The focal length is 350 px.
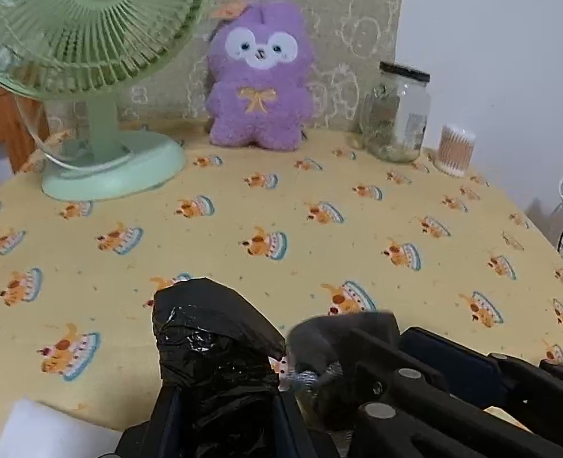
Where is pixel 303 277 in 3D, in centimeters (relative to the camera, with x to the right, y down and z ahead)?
(1.6, 3.4, 24.6)

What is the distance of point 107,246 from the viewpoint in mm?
253

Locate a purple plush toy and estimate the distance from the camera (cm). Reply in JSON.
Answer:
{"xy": [259, 77], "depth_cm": 41.3}

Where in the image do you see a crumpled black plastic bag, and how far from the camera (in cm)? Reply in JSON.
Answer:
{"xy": [221, 399], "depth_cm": 10.4}

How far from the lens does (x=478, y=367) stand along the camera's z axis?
10.7 centimetres

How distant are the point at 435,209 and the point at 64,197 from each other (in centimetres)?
39.6

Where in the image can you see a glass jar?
[396, 111]

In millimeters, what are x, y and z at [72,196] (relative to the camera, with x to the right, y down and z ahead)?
(-206, -42, 313)

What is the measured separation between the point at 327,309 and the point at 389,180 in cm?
25.4

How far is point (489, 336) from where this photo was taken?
0.221m

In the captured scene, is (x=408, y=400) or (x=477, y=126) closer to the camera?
(x=408, y=400)

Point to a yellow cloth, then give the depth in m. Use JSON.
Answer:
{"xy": [221, 226], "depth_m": 0.289}

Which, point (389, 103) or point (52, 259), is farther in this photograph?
point (389, 103)

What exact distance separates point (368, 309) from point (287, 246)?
82 millimetres

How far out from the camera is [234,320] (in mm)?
123

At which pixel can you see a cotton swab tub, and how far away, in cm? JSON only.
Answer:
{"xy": [458, 149], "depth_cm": 48.2}

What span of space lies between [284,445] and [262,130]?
1.320 ft

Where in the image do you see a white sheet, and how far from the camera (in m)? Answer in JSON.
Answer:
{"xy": [48, 445], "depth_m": 0.091}

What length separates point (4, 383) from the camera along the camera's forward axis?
0.138m

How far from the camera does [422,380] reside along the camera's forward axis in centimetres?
8.6

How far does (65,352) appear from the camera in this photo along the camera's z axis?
0.542 feet

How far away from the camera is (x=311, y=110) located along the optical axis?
459 millimetres

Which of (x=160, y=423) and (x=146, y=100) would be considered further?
(x=146, y=100)
